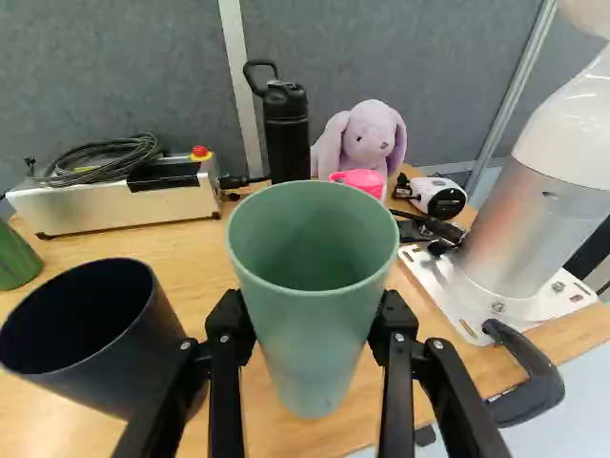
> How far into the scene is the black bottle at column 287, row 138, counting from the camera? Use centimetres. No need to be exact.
Approx. 34 cm.
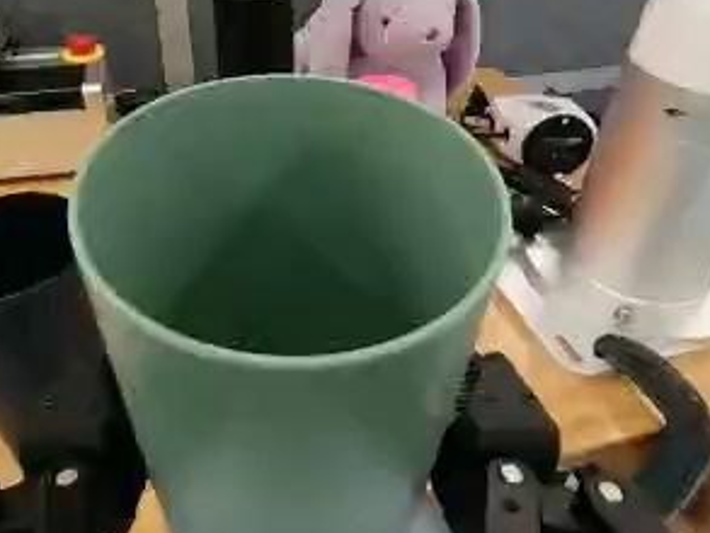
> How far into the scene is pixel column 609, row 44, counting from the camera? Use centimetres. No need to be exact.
Approx. 103 cm.
